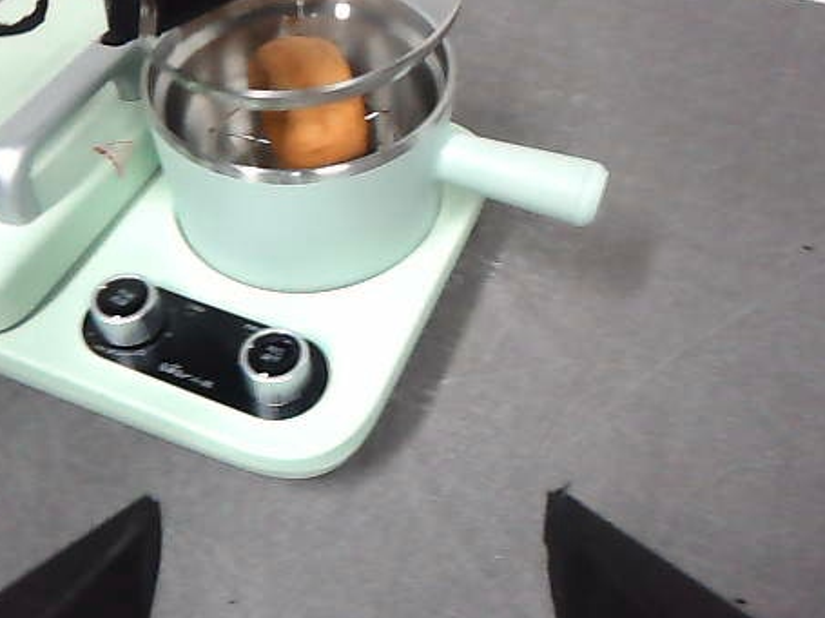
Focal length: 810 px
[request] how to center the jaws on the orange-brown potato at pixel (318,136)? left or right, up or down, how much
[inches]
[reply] left by 0.6 in; up by 0.5 in
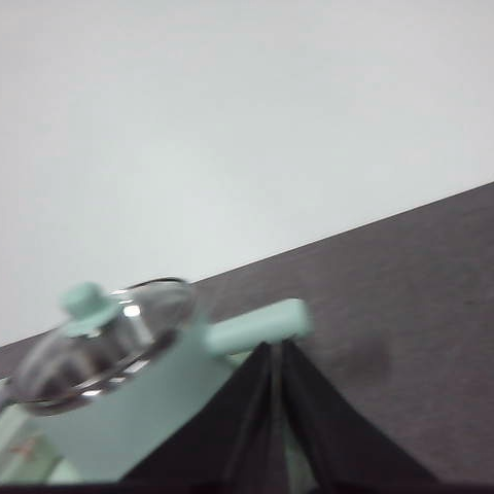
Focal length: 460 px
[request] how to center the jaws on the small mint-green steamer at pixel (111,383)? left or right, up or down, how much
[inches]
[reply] left by 4.3 in; down by 5.0 in
